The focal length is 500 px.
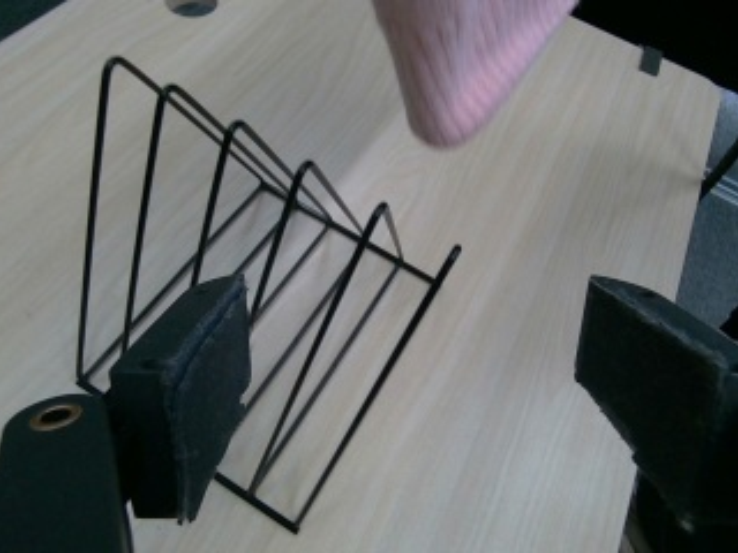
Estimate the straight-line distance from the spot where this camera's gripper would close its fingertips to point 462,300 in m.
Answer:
0.267

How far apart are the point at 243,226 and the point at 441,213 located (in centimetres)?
15.8

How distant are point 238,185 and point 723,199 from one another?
1449 millimetres

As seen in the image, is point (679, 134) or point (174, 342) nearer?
point (174, 342)

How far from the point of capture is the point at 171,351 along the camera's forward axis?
0.070 meters

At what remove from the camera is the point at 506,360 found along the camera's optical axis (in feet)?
1.168

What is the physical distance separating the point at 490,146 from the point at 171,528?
38.1 cm

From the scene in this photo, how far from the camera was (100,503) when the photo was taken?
5.1 cm

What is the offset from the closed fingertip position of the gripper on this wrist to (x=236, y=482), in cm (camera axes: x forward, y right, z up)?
(18.1, -8.8, -11.4)

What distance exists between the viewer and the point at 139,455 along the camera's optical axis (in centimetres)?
6.8

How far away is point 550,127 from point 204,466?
0.476 meters

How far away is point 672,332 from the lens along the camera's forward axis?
0.074 metres

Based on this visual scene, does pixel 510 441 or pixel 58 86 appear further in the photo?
pixel 58 86

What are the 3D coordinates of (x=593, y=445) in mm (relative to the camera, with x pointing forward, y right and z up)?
(335, 152, -115)

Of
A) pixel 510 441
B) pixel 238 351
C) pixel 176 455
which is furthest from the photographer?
pixel 510 441

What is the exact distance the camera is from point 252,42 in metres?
0.473

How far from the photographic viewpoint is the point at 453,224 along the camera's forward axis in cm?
40.5

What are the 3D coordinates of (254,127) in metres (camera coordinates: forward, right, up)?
(0.425, -0.097, 0.126)

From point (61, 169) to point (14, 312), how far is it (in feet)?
0.389

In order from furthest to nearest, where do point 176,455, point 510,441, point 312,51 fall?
1. point 312,51
2. point 510,441
3. point 176,455

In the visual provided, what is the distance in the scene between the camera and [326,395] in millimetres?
327

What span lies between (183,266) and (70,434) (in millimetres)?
309

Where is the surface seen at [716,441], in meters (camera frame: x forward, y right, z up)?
(0.068, 0.047, -0.023)

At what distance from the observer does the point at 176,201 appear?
381 mm

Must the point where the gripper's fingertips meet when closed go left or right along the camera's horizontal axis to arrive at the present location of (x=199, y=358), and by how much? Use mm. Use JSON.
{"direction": "left", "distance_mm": 35}

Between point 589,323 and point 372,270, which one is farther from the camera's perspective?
point 372,270

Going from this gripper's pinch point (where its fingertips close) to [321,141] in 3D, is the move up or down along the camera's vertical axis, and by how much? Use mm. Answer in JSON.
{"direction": "up", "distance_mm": 123}
